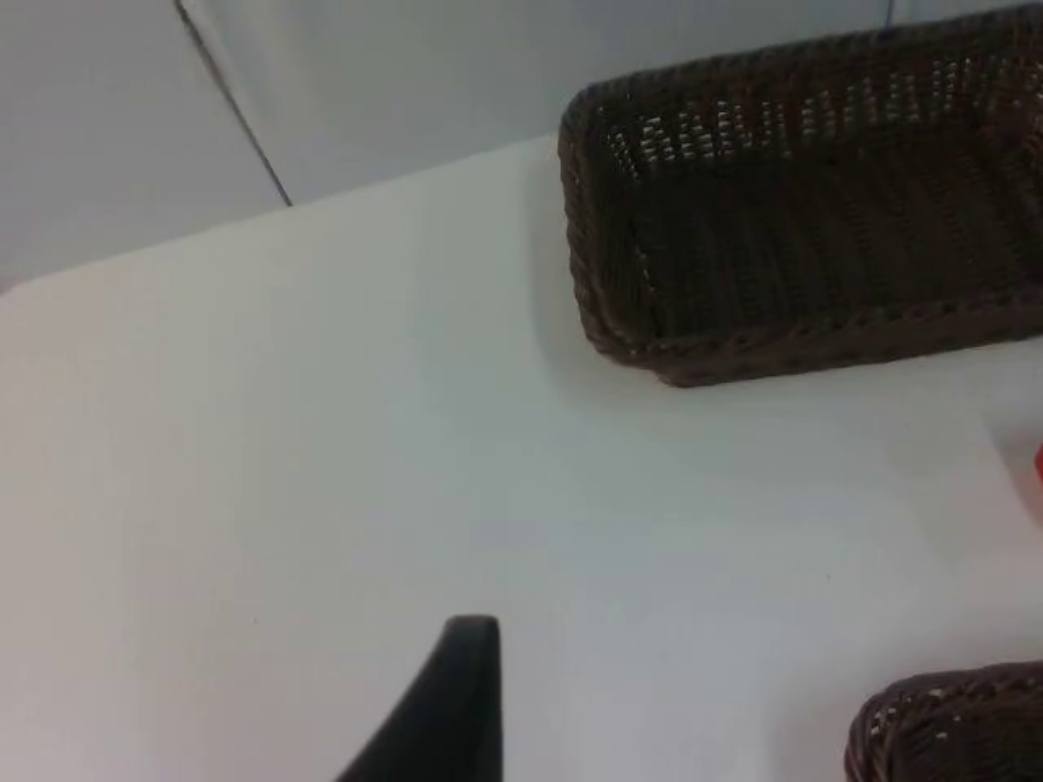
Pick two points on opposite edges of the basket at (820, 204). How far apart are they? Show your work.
Real size ~ 18.0 cm
Edges: (791, 46), (843, 364)
Size in pixels = sqrt((843 - 791)**2 + (364 - 46)**2) = 322 px
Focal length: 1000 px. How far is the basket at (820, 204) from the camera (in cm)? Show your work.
Distance = focal length * real size / size in pixels = 1000 * 18.0 / 322 = 55.9 cm
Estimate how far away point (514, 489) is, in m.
0.52
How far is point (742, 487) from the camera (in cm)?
50.0
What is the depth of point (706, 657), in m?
0.46
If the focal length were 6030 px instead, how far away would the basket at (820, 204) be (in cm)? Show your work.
Distance = focal length * real size / size in pixels = 6030 * 18.0 / 322 = 337.1 cm
